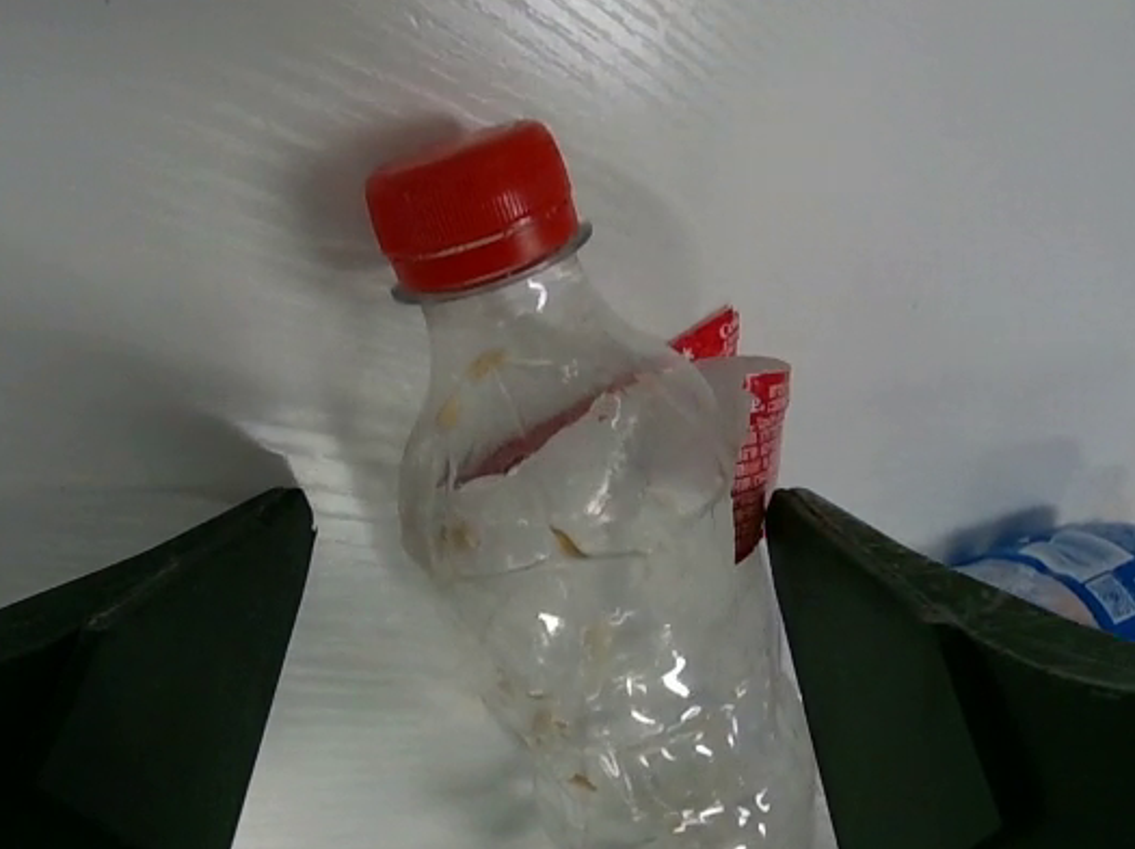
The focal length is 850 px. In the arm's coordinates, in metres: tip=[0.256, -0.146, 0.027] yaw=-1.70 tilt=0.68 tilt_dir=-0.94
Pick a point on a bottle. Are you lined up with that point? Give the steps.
Bottle: at (571, 452)
Going straight down, the gripper lands at: (532, 503)
Error right in the picture ≈ -0.001 m
Error up in the picture ≈ 0.019 m
Picture right, in the arm's axes = (cos(yaw), sin(yaw)) = (cos(-1.70), sin(-1.70)) = (-0.129, -0.992)
Picture up, in the arm's axes = (-sin(yaw), cos(yaw)) = (0.992, -0.129)
Move = error right × picture right + error up × picture up = -0.001 × (-0.129, -0.992) + 0.019 × (0.992, -0.129) = (0.019, -0.001) m
New position = tip + move = (0.256, -0.146) + (0.019, -0.001) = (0.275, -0.147) m
Distance to move = √(0.019² + (-0.001)²) = 0.019 m
Lined up (within 0.02 m)? 0.019 < 0.02, so yes
